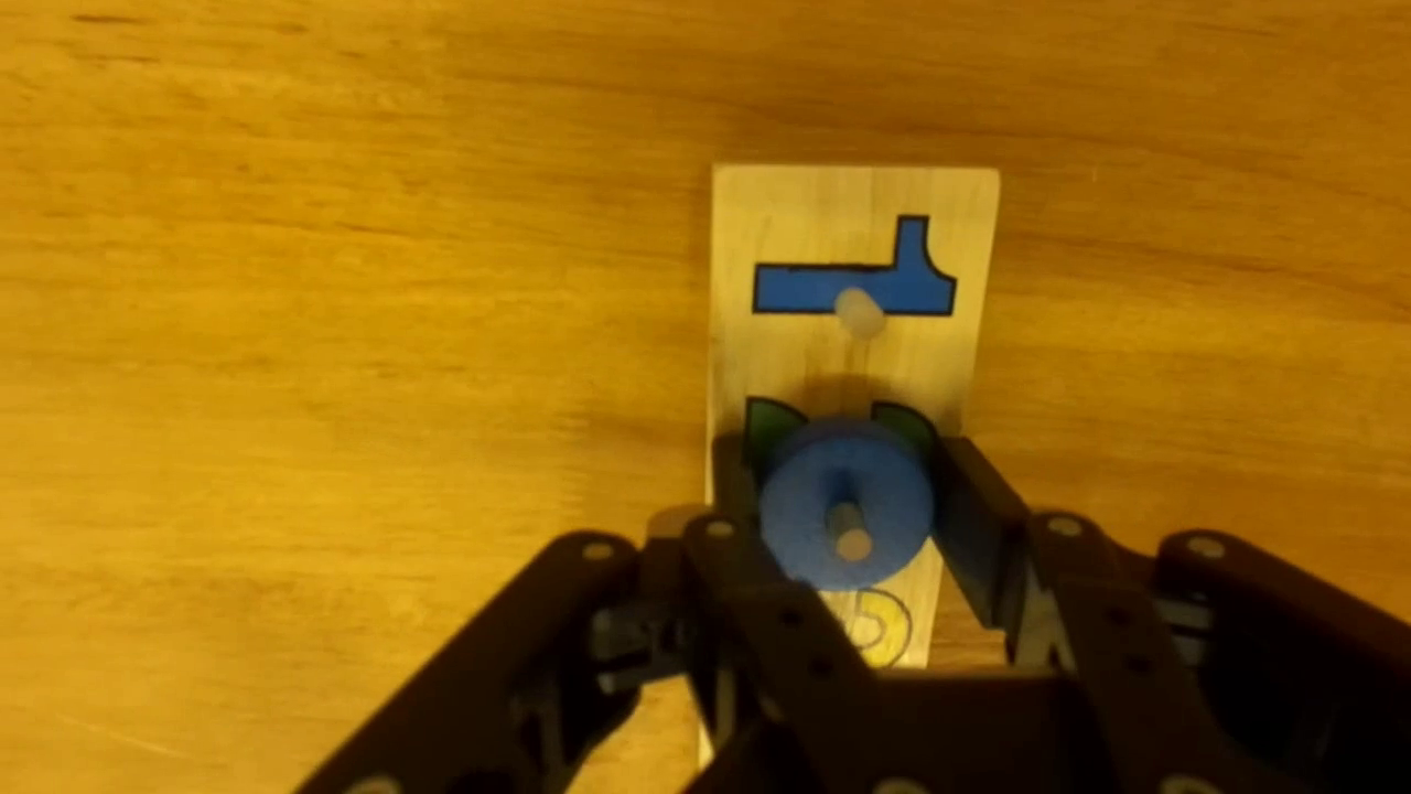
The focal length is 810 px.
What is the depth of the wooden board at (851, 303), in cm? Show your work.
Physical span ≈ 5.4 cm
Opposite edges: (712, 301), (983, 305)
Span in the image = sqrt((983 - 712)^2 + (305 - 301)^2) = 271 px
Depth = focal length * physical span / span in the image = 810 * 5.4 / 271 = 16.1 cm
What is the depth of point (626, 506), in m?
0.186
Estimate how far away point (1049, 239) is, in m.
0.166
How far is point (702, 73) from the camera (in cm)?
15.2
